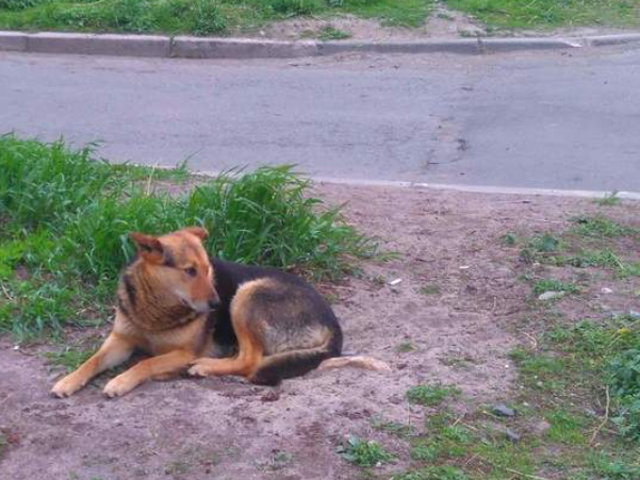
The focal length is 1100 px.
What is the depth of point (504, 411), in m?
4.85
